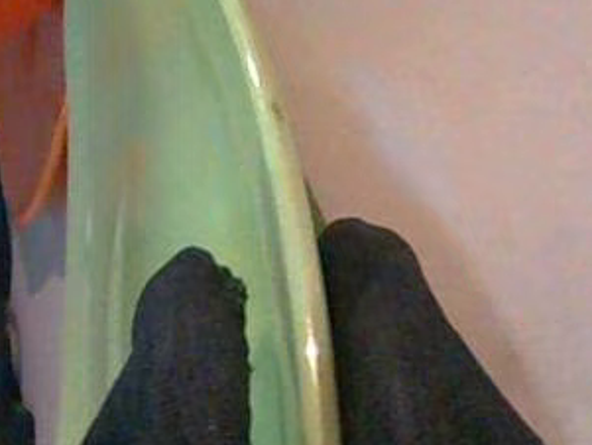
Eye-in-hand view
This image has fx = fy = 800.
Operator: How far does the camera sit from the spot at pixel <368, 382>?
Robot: 7.1 centimetres, roughly.
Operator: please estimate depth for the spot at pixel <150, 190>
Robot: Roughly 19.2 centimetres.
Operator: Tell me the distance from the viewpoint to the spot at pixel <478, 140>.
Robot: Looks like 10.4 centimetres.
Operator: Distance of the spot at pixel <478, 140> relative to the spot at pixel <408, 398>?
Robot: My estimate is 4.6 centimetres.
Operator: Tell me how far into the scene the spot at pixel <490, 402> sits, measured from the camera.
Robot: The spot at pixel <490, 402> sits about 7.1 centimetres away.
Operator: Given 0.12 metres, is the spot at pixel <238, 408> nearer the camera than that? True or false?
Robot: True.
